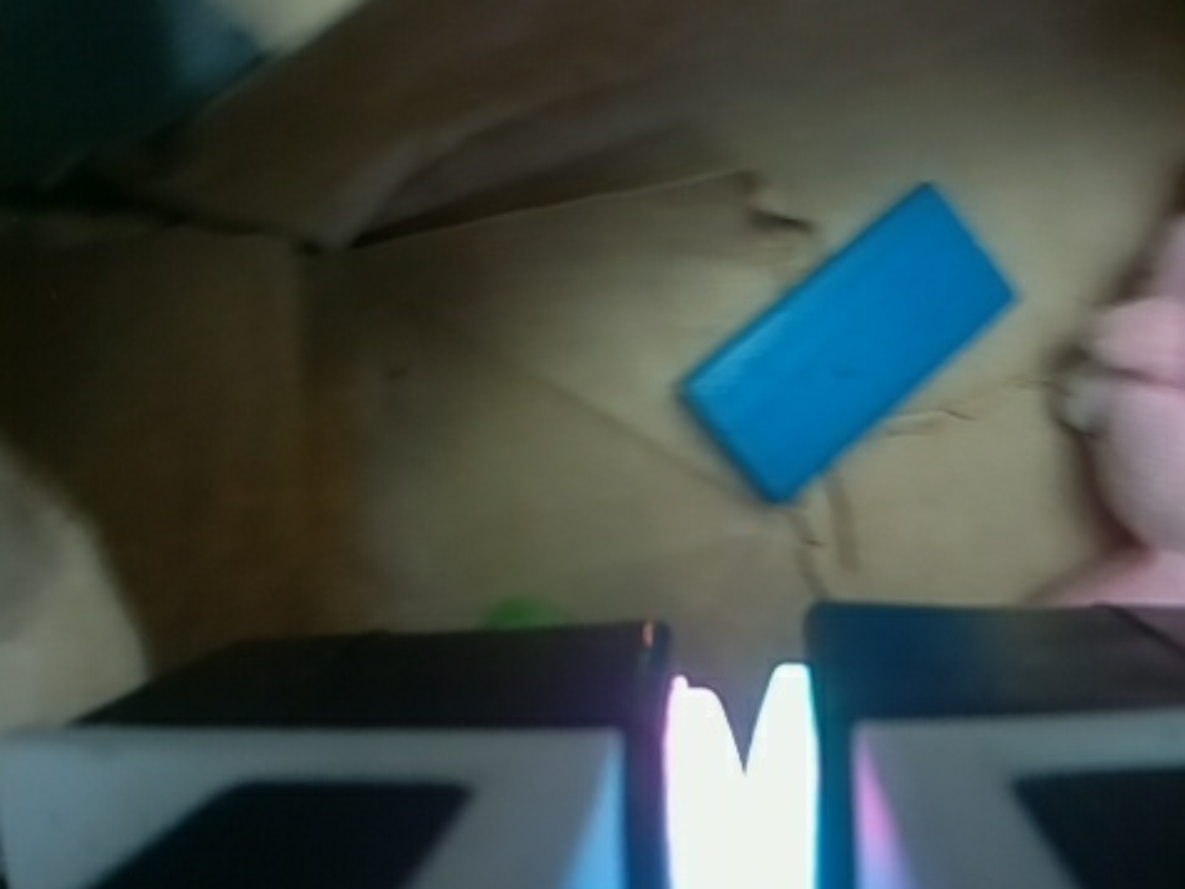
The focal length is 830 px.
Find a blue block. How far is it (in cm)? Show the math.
Location: (855, 339)
Opposite edges: (724, 450), (972, 239)
Span in the image = √((972 - 724)² + (450 - 239)²) = 326 px
Real span ≈ 6.2 cm
Distance from the camera = focal length · real span / span in the image = 830 · 6.2 / 326 = 15.8 cm
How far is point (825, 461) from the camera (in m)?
0.162
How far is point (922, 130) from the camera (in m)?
0.173
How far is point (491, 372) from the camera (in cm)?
17.6
